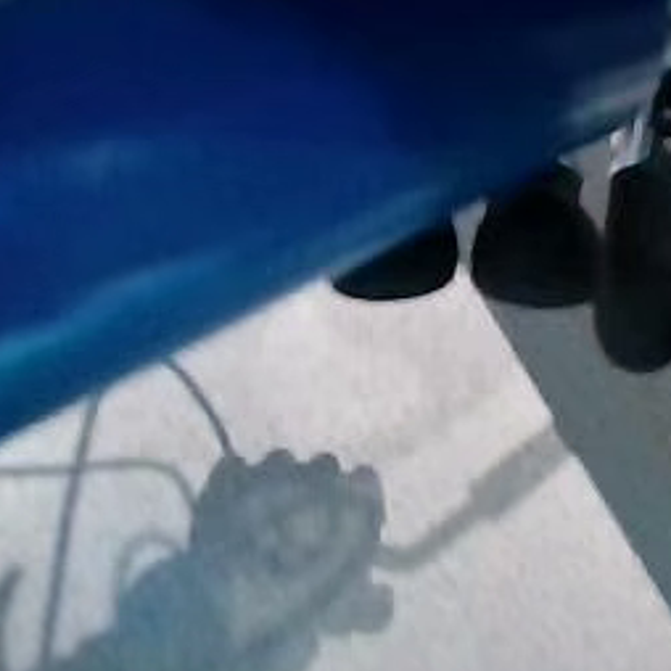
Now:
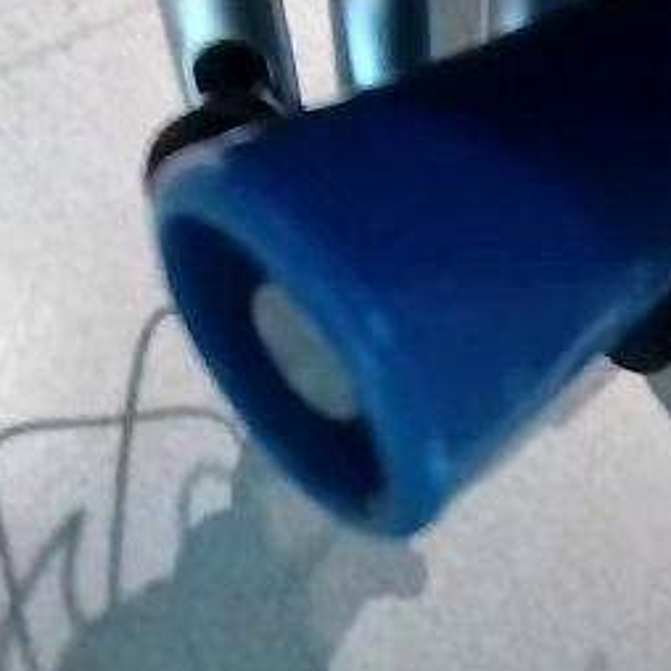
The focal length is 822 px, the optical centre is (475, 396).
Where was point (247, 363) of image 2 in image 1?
moved
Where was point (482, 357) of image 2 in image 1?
moved
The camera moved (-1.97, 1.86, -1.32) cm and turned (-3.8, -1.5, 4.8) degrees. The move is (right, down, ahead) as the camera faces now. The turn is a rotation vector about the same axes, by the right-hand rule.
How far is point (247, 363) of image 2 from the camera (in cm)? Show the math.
In image 1: it moved, so can't triangulate
Estimated depth: about 9.3 cm
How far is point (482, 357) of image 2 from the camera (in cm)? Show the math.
In image 1: it moved, so can't triangulate
Estimated depth: about 7.1 cm
